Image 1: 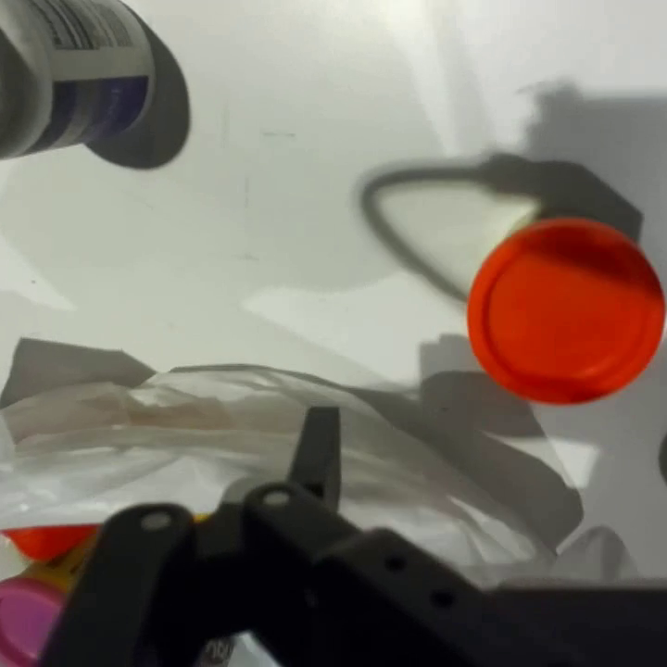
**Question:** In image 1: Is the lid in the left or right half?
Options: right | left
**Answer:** right

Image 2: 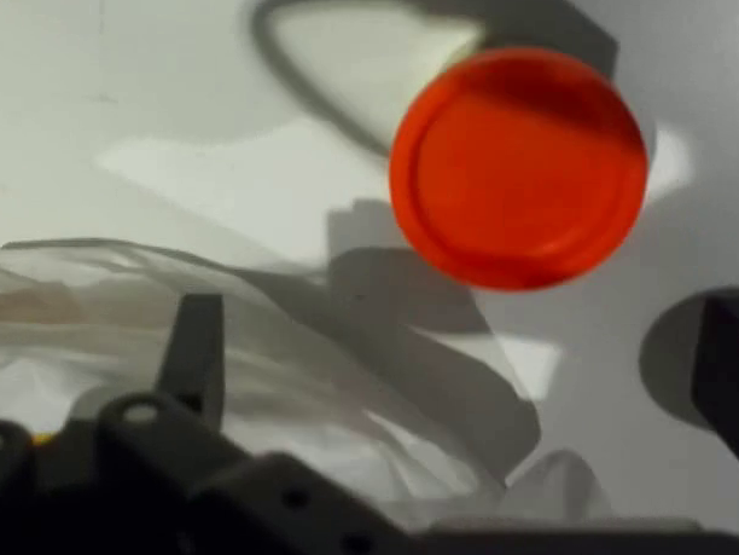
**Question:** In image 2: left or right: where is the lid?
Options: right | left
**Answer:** right

